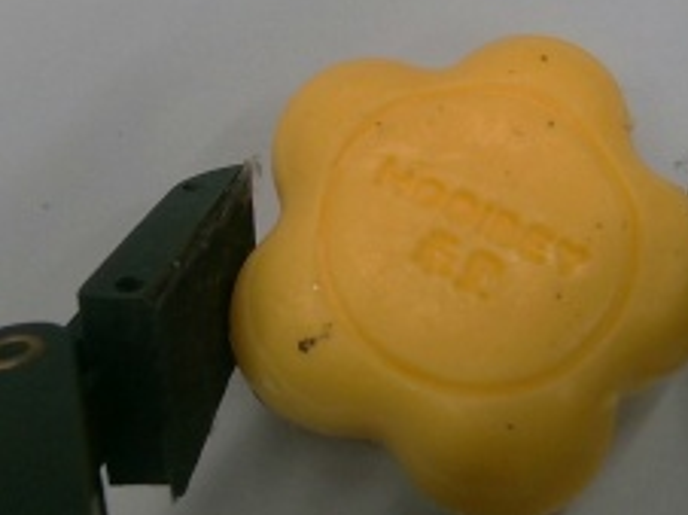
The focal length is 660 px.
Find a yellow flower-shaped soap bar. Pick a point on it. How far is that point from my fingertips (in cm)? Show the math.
Where the fingertips would meet: at (455, 214), depth ~ 11.4 cm
Yellow flower-shaped soap bar: at (482, 281), depth ~ 7.6 cm
Ahead = object depth - fingertip depth = 7.6 - 11.4 = -3.8 cm
Right of the fingertips ~ 0.0 cm
Down from the fingertips ~ 0.5 cm
Total distance = sqrt(ahead**2 + right**2 + down**2) = sqrt((-3.8)**2 + 0.0**2 + 0.5**2) = 3.8 cm
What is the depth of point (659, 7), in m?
0.134
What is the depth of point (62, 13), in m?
0.135
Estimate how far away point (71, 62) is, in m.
0.131
